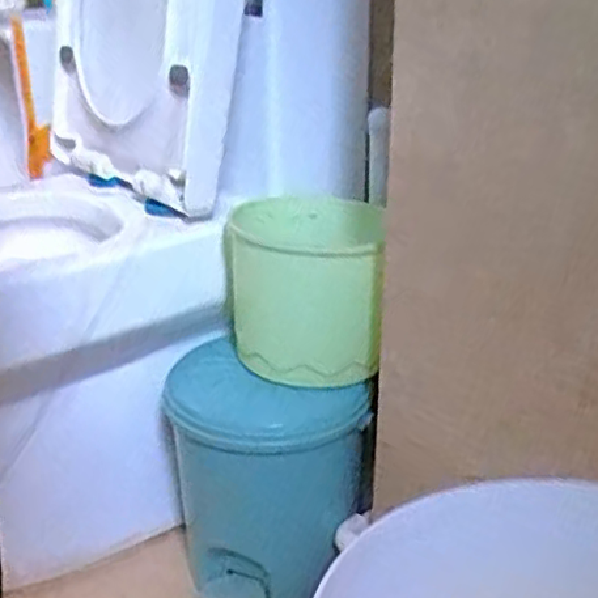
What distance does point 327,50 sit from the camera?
2.661 feet

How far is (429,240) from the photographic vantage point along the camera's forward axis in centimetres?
69.9

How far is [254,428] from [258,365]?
64mm

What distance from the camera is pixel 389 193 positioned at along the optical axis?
69.4 cm

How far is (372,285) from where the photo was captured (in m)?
0.722

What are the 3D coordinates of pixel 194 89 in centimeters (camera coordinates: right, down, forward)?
(-10.0, -20.0, 76.2)

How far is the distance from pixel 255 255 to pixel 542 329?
269 millimetres

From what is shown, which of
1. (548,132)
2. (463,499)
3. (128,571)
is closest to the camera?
(463,499)

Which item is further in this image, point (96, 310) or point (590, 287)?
point (96, 310)

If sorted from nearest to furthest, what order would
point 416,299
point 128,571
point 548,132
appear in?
1. point 548,132
2. point 416,299
3. point 128,571

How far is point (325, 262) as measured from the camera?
2.355 ft

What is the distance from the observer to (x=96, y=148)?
3.069 ft

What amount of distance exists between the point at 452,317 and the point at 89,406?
468 mm

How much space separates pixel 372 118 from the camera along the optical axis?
826 mm

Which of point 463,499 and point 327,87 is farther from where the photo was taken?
point 327,87

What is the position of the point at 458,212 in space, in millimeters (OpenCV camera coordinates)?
(132, -72, 666)

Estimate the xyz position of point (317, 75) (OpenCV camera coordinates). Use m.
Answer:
(0.019, -0.232, 0.832)

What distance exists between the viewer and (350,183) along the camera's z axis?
89.1 centimetres

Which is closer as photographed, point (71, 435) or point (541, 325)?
point (541, 325)

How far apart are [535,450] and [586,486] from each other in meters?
0.139

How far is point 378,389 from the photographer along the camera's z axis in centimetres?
75.4

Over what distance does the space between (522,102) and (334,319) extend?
10.78 inches

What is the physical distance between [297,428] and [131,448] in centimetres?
26.7
